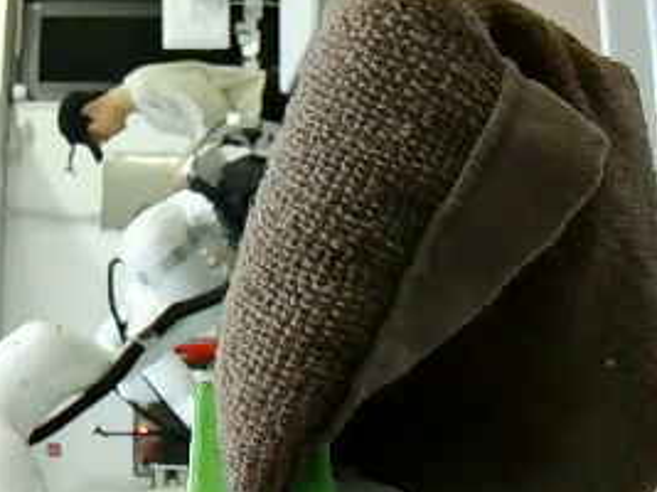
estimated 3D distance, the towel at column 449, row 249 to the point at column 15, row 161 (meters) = 5.68
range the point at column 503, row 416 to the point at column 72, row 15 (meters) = 5.81
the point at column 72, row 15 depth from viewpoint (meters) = 5.51
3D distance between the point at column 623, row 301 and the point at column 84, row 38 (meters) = 5.77
